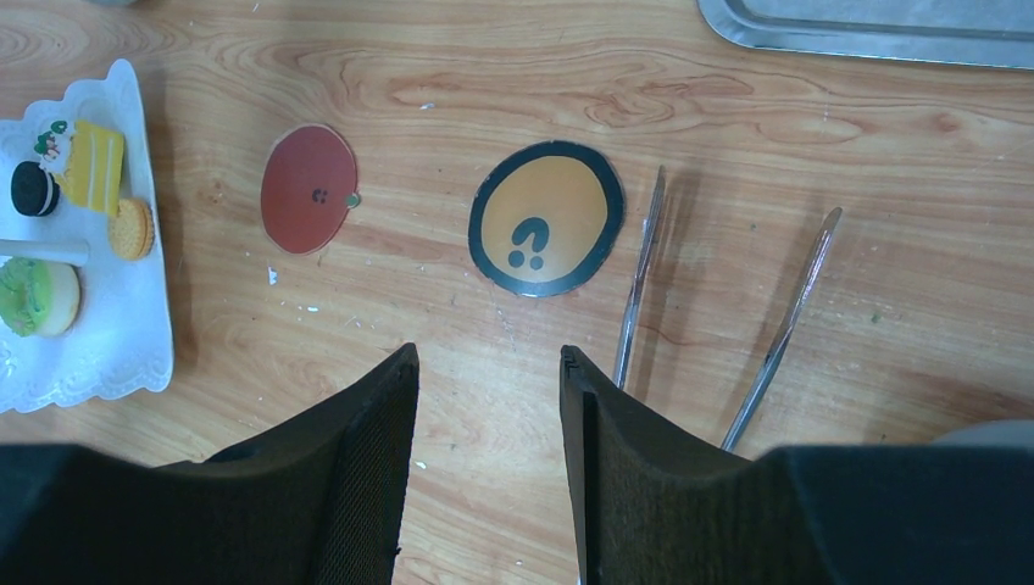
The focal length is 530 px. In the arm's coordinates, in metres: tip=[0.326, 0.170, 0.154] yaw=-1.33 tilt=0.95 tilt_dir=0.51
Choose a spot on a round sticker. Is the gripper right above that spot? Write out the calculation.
Round sticker: at (548, 210)
Going straight down, the gripper lands at: (596, 335)
Offset right in the image ≈ -0.026 m
Offset up in the image ≈ 0.068 m
Image right, in the arm's axes = (cos(yaw), sin(yaw)) = (cos(-1.33), sin(-1.33)) = (0.238, -0.971)
Image up, in the arm's axes = (-sin(yaw), cos(yaw)) = (0.971, 0.238)
Move = offset right * image right + offset up * image up = -0.026 * (0.238, -0.971) + 0.068 * (0.971, 0.238) = (0.060, 0.041) m
New position = tip + move = (0.326, 0.170) + (0.060, 0.041) = (0.386, 0.211) m
Length of the move = sqrt(0.060^2 + 0.041^2) = 0.073 m
Lined up (within 0.02 m)? 0.073 >= 0.02, so no
